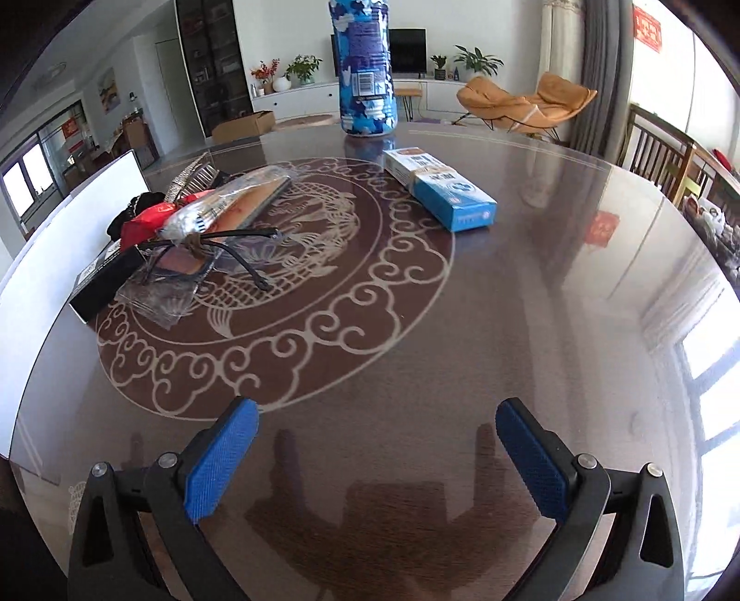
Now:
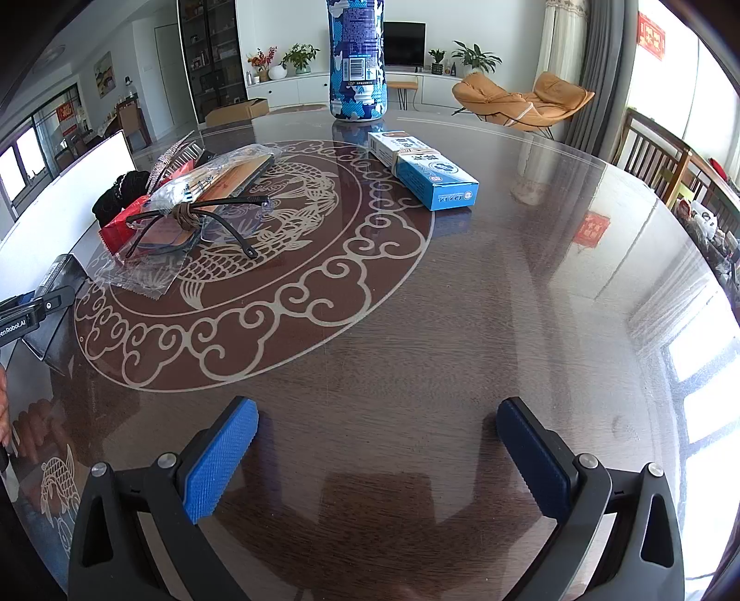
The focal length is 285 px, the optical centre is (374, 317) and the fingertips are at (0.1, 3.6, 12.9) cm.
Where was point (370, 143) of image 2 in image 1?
[384, 160]
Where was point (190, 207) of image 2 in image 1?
[201, 238]
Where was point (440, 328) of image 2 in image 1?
[464, 351]
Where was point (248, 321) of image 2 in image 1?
[281, 350]
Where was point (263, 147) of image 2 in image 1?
[277, 169]
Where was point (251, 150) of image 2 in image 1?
[265, 172]
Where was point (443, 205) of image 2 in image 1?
[462, 226]
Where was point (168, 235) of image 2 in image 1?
[183, 262]
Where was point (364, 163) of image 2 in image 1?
[381, 182]
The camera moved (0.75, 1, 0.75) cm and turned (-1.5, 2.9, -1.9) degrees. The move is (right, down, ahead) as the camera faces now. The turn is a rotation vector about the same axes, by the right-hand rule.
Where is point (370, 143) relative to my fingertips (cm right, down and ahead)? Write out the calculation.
Match in image 1: (384, 160)
Lens distortion: too large to triangulate
Depth by eye ≈ 25.9 cm
Right of the camera ≈ -0.5 cm
Down from the camera ≈ -18.3 cm
Offset = (right, down, depth) − fingertips = (-0.5, -18.3, 25.9) − (0.1, 3.6, 12.9) = (-0.6, -21.9, 13.0) cm
Between the fingers? no
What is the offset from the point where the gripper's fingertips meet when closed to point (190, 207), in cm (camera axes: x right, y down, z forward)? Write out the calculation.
Match in image 1: (201, 238)
Lens distortion: too large to triangulate
Depth by eye ≈ 16.2 cm
Right of the camera ≈ -13.3 cm
Down from the camera ≈ -7.9 cm
Offset = (right, down, depth) − fingertips = (-13.3, -7.9, 16.2) − (0.1, 3.6, 12.9) = (-13.4, -11.5, 3.3) cm
Between the fingers? no
